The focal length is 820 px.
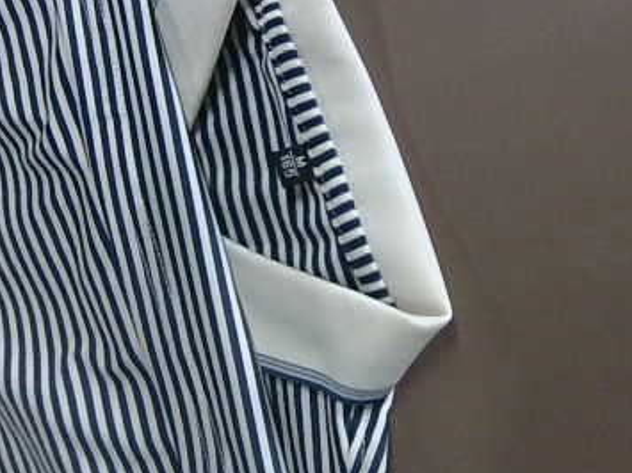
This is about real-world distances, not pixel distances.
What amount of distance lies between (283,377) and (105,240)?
0.087 m

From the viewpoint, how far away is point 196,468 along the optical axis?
0.319 m

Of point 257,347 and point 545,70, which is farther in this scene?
point 257,347

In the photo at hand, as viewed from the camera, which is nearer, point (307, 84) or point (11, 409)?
point (307, 84)

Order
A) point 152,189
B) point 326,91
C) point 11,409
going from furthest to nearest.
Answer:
point 11,409
point 152,189
point 326,91

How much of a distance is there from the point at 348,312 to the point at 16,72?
0.555 feet

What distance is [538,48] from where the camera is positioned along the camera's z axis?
10.82 inches

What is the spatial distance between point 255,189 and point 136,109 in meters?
0.055

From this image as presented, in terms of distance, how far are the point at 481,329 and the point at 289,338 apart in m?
0.070

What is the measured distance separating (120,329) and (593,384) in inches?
6.98

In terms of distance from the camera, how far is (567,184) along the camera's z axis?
0.274 metres

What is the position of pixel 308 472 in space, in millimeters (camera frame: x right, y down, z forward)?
(-2, 85, 307)

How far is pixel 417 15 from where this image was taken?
11.41 inches

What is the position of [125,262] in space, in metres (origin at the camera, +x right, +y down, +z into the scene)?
(-0.071, 0.009, 0.323)

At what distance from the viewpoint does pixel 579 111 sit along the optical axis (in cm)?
27.1

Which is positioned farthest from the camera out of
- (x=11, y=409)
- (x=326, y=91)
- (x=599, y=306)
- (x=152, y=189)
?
(x=11, y=409)

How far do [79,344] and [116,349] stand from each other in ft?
0.058

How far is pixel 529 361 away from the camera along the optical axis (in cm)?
28.1

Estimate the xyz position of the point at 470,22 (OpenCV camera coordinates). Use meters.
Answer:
(0.054, -0.076, 0.283)

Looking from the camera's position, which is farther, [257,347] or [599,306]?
[257,347]

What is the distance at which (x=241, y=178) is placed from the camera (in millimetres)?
314

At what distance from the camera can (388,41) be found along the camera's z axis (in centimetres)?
29.4

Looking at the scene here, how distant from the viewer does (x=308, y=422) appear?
0.307 m
